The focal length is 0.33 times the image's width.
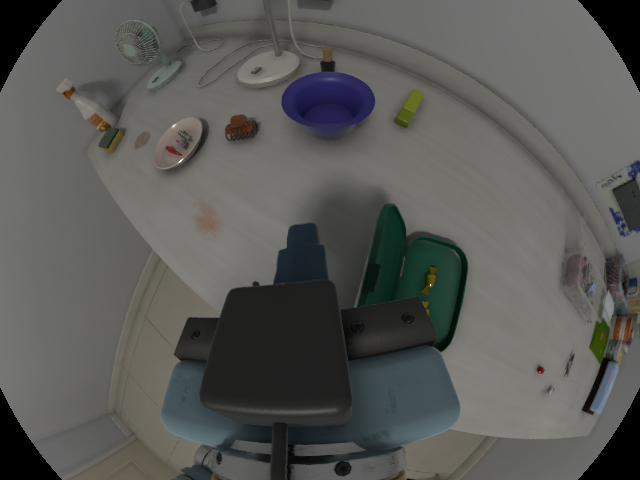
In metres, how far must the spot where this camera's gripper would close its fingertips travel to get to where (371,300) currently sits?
0.091

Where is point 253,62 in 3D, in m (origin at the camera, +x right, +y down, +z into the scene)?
(-0.149, -0.397, 0.341)

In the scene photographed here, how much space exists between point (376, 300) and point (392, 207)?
9.5cm

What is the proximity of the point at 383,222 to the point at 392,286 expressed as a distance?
0.107 meters

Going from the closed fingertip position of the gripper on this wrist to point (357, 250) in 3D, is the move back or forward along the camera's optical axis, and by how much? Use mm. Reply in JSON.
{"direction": "forward", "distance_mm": 111}

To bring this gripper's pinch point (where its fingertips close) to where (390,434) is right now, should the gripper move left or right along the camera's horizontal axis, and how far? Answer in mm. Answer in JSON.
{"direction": "right", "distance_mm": 29}

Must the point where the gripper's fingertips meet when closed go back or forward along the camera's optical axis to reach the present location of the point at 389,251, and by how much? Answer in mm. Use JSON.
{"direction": "forward", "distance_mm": 62}

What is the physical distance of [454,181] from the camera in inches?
11.12

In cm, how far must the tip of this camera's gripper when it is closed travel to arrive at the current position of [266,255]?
13.1

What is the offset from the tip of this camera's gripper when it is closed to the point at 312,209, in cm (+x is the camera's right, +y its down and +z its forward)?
(0.1, -4.1, 12.5)

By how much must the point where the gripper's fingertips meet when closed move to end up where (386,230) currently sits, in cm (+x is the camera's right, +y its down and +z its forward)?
(7.7, -0.9, 4.5)

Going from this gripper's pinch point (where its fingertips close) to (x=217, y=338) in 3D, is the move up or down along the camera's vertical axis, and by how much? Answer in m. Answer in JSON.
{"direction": "down", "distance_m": 0.023}

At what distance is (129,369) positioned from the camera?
91.3 centimetres

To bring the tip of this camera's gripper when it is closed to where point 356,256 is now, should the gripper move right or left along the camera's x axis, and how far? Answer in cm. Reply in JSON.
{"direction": "right", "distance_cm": 5.8}

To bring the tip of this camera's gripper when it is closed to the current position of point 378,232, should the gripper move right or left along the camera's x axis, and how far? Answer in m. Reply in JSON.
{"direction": "right", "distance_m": 0.058}

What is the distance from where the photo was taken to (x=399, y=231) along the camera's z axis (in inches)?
9.48

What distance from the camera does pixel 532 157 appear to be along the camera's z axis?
0.289m

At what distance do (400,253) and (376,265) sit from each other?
107 mm

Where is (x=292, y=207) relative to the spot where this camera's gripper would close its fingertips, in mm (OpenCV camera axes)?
(-26, -44, 127)

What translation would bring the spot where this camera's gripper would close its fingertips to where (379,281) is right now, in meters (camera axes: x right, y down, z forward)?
(0.071, 0.042, 0.047)
